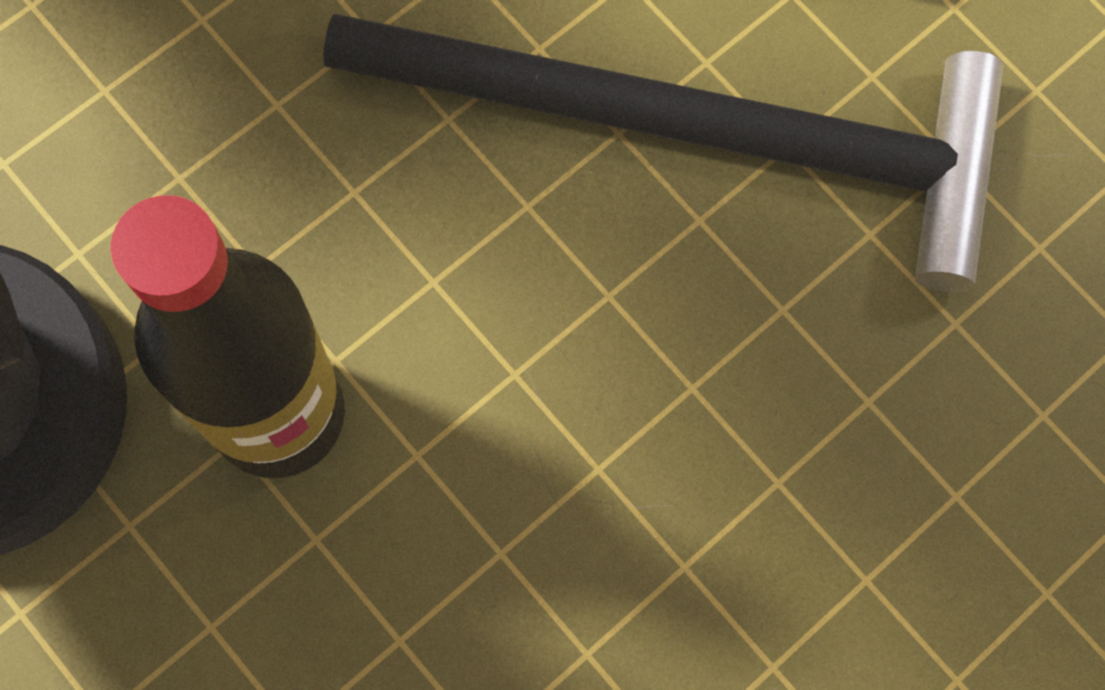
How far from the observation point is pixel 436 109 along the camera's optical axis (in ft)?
2.186

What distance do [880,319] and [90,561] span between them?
14.43 inches

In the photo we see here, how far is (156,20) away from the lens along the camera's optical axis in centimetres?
67.1

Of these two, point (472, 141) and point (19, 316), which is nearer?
point (19, 316)

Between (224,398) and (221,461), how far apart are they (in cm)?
14.9

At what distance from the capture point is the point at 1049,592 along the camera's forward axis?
0.624m

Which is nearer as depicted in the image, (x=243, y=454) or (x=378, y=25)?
(x=243, y=454)

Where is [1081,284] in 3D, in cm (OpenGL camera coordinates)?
(24.6, 2.8, -66.1)

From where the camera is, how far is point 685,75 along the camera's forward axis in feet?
2.222

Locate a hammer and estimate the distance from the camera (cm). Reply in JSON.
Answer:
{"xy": [725, 122], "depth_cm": 64.6}

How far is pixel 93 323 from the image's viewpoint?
1.965 feet

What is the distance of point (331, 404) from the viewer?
1.901 ft

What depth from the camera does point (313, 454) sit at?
60.2 cm

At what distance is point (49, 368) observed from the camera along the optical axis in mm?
591

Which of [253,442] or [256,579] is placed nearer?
[253,442]

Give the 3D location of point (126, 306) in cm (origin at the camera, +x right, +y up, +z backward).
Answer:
(-19.1, 1.7, -63.5)

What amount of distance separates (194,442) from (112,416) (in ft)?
0.128

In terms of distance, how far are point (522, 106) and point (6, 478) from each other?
0.910 feet
